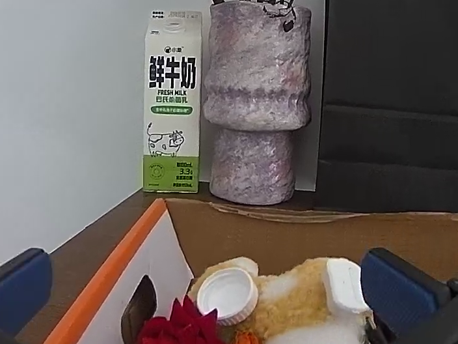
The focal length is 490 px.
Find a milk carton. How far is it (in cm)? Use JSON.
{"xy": [171, 101], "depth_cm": 60.7}
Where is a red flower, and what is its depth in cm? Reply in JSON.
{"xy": [179, 342], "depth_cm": 20.8}
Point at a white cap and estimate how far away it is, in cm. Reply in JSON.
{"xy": [226, 296], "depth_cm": 22.6}
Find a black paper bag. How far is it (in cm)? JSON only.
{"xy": [427, 81], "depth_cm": 51.6}
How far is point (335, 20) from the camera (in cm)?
53.4
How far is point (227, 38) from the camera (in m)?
0.56
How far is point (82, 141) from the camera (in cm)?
75.7
